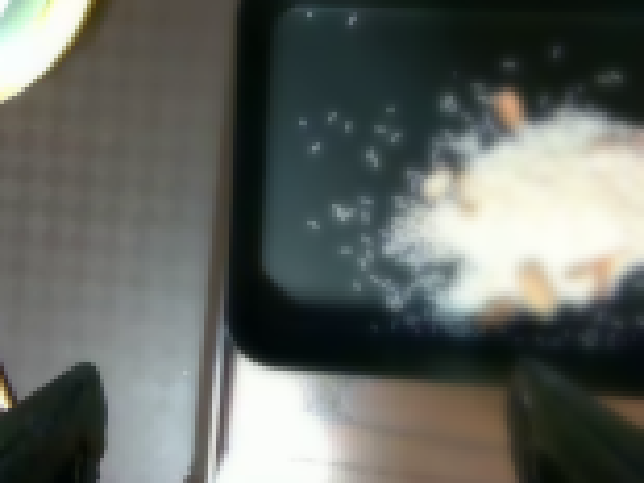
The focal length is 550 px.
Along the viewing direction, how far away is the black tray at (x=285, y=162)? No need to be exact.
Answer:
The camera is separated from the black tray at (x=285, y=162) by 287 mm.
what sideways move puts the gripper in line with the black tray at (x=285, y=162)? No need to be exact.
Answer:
The side-to-side move that centers the gripper on the black tray at (x=285, y=162) is 7 mm left.
